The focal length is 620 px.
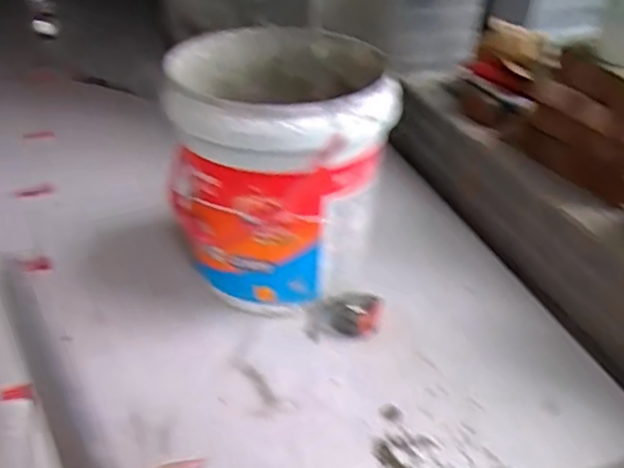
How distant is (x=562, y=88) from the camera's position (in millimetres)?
954

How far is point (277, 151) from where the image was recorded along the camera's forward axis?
2.422ft

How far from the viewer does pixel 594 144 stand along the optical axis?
922 millimetres

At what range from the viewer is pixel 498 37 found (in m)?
1.175

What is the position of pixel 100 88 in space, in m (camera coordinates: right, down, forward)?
(-0.488, -0.336, 1.422)

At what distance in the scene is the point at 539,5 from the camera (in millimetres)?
1302

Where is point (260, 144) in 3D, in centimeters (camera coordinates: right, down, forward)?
(-6.1, -10.5, 72.4)

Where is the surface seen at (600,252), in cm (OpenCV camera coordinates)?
(43.9, 2.9, 94.0)

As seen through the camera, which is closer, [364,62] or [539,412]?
[539,412]

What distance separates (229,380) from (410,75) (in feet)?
2.335

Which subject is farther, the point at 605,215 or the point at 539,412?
the point at 605,215

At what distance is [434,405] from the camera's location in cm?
81.9

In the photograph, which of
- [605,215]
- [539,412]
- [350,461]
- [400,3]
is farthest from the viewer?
[400,3]

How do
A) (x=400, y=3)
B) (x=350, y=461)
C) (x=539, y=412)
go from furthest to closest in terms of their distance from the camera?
1. (x=400, y=3)
2. (x=539, y=412)
3. (x=350, y=461)

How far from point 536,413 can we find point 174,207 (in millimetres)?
582

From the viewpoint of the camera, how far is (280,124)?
711 mm

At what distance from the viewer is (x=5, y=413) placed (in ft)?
2.461

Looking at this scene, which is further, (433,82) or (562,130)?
(433,82)

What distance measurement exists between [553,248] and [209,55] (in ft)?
1.943

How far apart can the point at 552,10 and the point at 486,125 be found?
36.9 centimetres

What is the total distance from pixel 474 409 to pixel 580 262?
30.5 cm

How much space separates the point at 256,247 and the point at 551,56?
656 millimetres

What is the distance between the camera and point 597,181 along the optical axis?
0.943m
